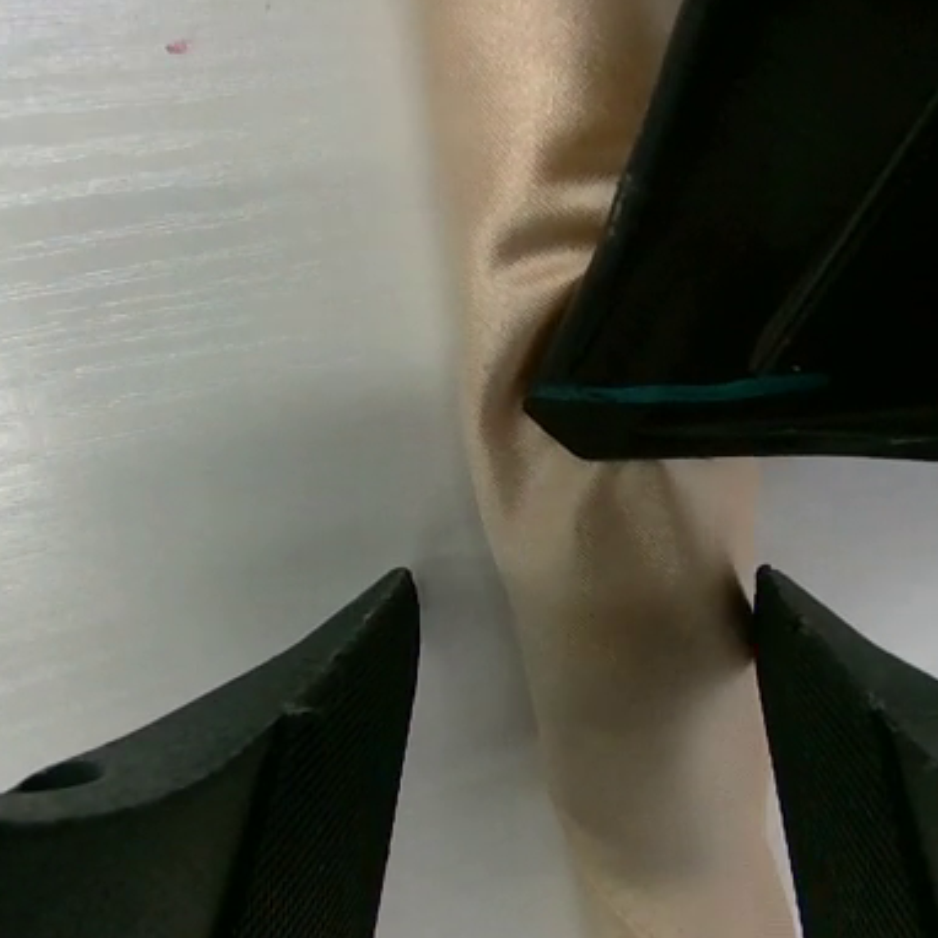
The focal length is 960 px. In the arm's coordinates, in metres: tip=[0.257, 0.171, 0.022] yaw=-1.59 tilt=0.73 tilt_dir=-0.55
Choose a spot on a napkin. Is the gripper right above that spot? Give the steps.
Napkin: at (622, 669)
Going straight down, the gripper lands at: (579, 583)
Error right in the picture ≈ 0.004 m
Error up in the picture ≈ -0.013 m
Picture right, in the arm's axes = (cos(yaw), sin(yaw)) = (cos(-1.59), sin(-1.59)) = (-0.019, -1.000)
Picture up, in the arm's axes = (-sin(yaw), cos(yaw)) = (1.000, -0.019)
Move = error right × picture right + error up × picture up = 0.004 × (-0.019, -1.000) + (-0.013) × (1.000, -0.019) = (-0.013, -0.004) m
Goal = tip + move = (0.257, 0.171) + (-0.013, -0.004) = (0.244, 0.167) m
Distance to move = √((-0.013)² + (-0.004)²) = 0.014 m
Lined up (within 0.02 m)? 0.014 < 0.02, so yes
